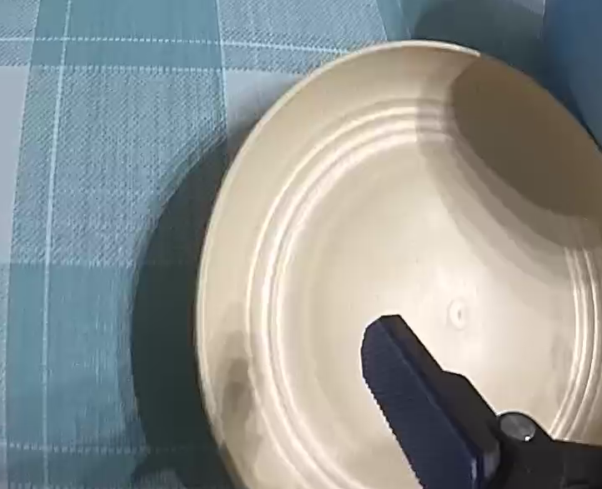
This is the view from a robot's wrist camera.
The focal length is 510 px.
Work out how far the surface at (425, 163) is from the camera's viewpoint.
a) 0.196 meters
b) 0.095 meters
a) 0.196 meters
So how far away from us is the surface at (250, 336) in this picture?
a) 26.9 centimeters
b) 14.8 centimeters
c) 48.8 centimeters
b) 14.8 centimeters
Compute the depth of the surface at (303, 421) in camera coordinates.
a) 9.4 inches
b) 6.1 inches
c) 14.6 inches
b) 6.1 inches
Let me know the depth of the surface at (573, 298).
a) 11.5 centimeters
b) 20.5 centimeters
b) 20.5 centimeters
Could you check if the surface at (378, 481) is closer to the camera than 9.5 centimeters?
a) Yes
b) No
b) No
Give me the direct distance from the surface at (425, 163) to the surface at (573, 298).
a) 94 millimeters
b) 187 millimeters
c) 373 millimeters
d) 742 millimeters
a) 94 millimeters
